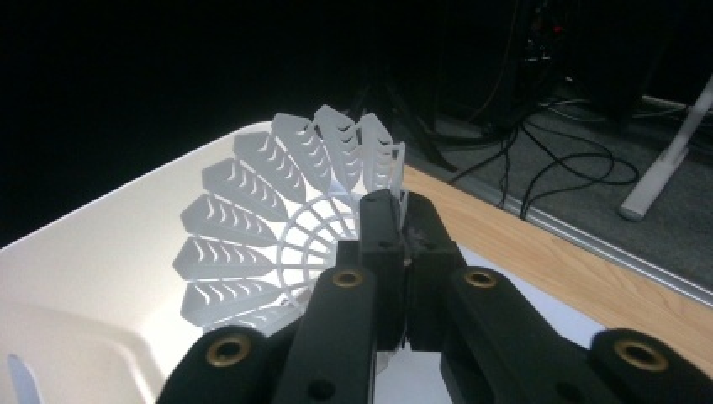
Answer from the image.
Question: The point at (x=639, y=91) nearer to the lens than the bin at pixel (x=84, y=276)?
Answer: No.

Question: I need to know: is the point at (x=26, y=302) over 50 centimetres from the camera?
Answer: No.

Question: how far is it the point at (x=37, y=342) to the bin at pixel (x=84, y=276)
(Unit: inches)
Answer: ~2.1 inches.

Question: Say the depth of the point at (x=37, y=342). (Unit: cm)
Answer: ~26.2 centimetres.

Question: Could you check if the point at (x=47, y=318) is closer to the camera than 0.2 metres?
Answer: No.

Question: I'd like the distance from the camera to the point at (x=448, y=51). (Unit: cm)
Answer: ~138.4 centimetres.

